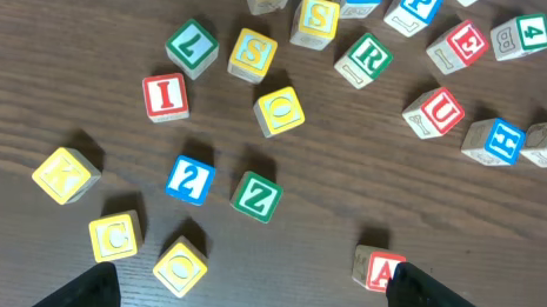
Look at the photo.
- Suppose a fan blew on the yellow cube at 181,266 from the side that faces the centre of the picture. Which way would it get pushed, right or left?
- left
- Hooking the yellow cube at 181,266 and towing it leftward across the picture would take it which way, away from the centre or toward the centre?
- away from the centre
